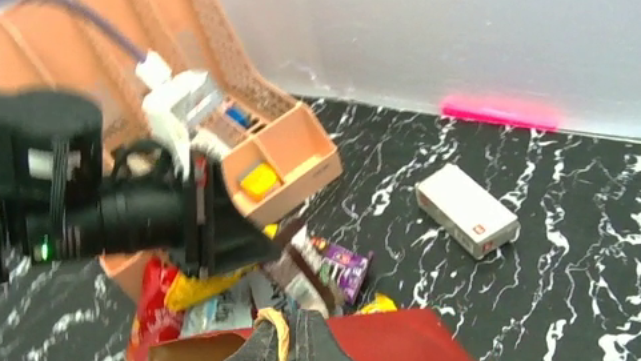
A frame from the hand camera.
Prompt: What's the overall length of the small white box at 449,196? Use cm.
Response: 12.0

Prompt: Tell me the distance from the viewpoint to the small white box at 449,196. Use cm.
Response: 60.6

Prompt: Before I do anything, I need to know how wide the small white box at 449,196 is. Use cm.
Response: 6.3

